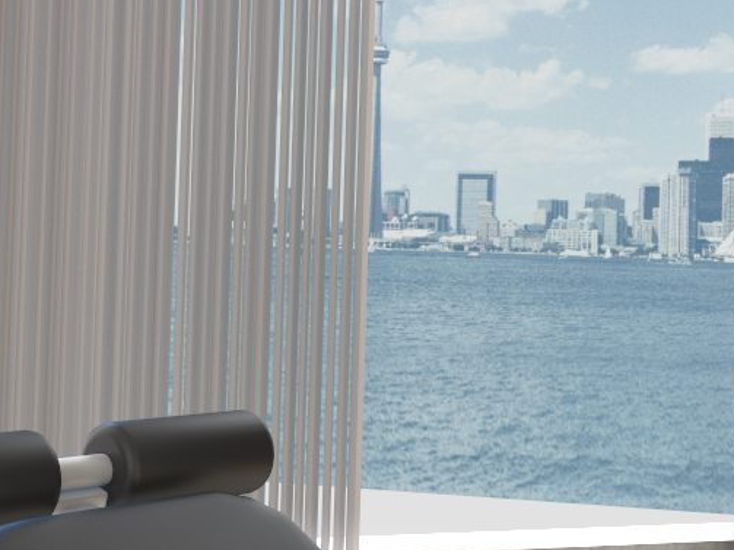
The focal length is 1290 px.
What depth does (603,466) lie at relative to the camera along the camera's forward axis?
31.4 m

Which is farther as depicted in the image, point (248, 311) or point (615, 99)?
point (615, 99)

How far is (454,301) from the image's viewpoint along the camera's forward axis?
3211cm

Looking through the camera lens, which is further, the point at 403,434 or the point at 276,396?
the point at 403,434

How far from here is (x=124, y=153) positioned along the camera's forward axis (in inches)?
100

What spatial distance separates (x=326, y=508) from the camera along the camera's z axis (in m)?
2.69

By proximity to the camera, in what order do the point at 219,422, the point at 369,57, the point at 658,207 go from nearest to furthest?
the point at 219,422, the point at 369,57, the point at 658,207

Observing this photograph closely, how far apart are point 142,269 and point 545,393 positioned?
29629 millimetres

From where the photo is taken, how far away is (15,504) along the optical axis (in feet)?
3.44

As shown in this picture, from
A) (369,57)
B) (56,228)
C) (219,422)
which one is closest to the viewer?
(219,422)

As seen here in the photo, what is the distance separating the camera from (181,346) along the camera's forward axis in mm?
2606

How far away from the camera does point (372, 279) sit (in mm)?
32531

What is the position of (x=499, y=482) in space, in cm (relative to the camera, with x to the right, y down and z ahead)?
(325, 506, 3194)

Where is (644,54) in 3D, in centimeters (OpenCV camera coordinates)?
(669, -532, 3116)

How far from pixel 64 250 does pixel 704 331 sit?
2973cm

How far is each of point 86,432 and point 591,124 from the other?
29.7 metres

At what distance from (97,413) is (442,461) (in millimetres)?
30083

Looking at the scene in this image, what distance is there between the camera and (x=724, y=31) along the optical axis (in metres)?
30.8

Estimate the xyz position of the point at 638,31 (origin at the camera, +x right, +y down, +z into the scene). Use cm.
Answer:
(656, -589, 3118)

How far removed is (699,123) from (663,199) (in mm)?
1998

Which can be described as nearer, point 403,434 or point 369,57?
point 369,57

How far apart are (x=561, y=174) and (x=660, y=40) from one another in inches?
157

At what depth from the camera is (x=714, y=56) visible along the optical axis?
3083cm
